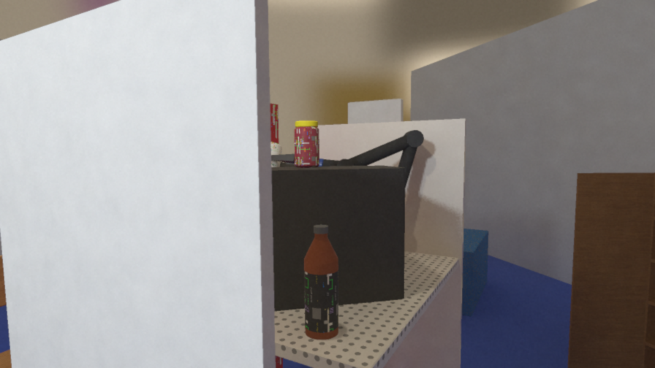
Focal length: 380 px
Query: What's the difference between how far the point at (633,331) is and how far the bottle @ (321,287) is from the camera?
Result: about 126.1 centimetres
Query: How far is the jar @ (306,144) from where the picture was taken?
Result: about 97.3 centimetres
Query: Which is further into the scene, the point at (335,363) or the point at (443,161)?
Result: the point at (443,161)
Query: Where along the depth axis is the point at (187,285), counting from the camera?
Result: about 42.8 centimetres
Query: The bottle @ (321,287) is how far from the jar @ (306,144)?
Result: about 38.1 centimetres
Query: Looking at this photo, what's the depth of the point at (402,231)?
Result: about 94.4 centimetres
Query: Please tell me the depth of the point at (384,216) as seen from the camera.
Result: about 93.1 centimetres
